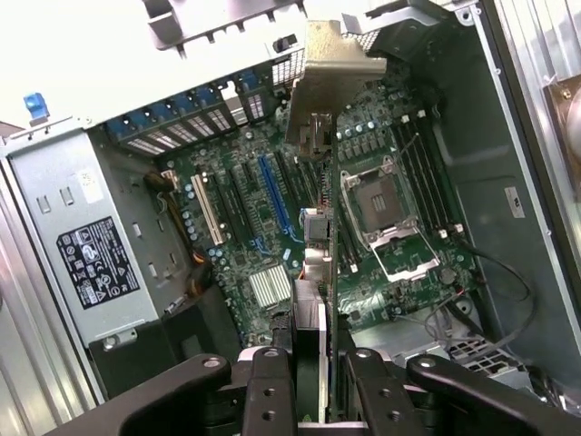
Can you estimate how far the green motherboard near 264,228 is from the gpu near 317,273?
about 0.295 m
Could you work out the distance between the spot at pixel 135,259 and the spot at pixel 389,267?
about 0.292 m
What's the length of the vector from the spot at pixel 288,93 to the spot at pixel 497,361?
about 0.384 m
